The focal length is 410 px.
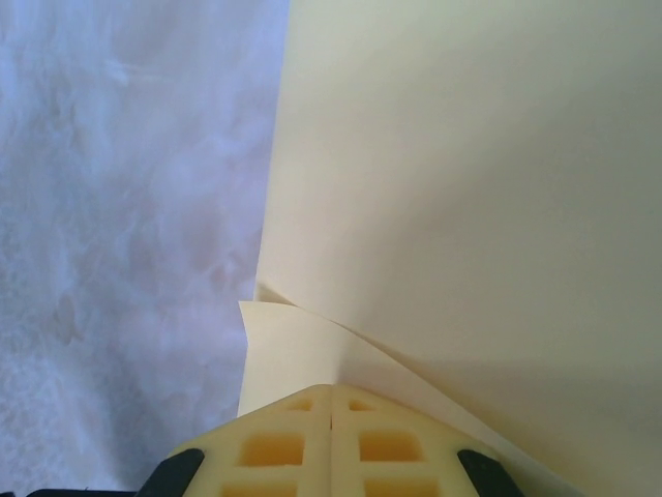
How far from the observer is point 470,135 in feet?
0.211

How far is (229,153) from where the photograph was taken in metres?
0.108

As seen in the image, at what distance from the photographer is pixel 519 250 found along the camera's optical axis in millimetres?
61

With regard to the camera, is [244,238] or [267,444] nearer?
[267,444]

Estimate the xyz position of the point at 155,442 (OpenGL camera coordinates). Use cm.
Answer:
(-7.2, -7.8, -16.5)

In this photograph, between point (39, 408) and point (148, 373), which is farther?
point (39, 408)

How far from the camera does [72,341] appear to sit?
216 mm

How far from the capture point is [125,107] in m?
0.142

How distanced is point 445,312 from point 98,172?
15.4cm

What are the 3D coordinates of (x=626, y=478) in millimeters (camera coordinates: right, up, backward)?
(41, -31, -56)

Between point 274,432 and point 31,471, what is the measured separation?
1.261ft

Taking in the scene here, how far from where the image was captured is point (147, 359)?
159 mm

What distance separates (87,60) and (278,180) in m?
0.116

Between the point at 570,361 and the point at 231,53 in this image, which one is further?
the point at 231,53

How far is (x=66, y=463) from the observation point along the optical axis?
260 mm

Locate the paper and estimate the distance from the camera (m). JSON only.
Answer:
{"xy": [465, 186], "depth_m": 0.065}

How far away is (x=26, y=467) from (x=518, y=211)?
445 millimetres

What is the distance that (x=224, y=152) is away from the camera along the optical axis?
109 millimetres
